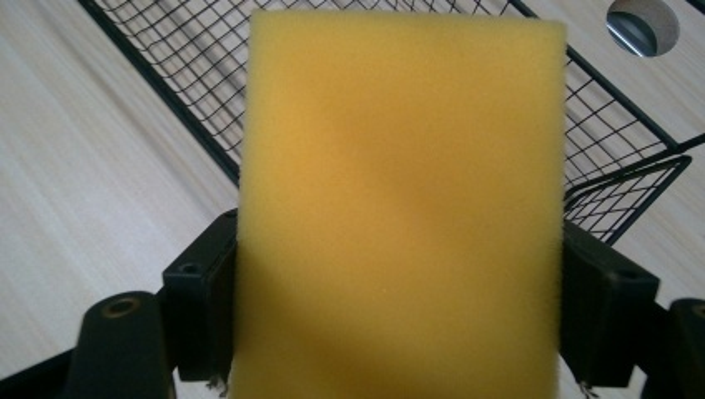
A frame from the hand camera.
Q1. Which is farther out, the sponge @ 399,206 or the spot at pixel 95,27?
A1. The spot at pixel 95,27 lies farther out.

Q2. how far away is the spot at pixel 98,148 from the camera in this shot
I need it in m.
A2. Estimated at 0.23 metres.

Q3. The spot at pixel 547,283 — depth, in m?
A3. 0.07 metres.

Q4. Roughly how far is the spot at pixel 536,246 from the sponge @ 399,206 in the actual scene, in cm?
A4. My estimate is 3 centimetres.

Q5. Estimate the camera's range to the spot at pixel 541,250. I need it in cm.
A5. Approximately 7 centimetres.

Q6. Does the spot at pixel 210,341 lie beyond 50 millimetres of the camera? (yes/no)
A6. yes

